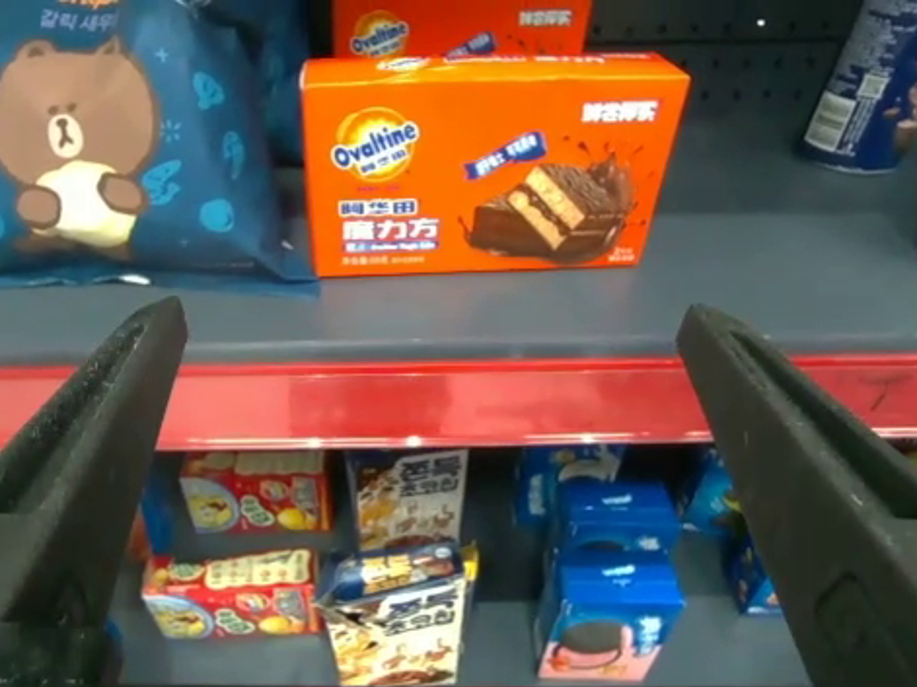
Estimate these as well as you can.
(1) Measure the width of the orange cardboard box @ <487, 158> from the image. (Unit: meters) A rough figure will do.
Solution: Something like 0.10 meters.
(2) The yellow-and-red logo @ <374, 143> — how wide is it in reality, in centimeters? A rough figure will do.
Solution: Close to 4 centimeters.
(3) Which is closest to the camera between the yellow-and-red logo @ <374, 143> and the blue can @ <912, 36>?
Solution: I'd say the yellow-and-red logo.
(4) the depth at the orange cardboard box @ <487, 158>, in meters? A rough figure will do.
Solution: It's 0.30 meters away.
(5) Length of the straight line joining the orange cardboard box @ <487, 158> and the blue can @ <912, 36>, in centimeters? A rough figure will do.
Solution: Straight line: 29 centimeters.
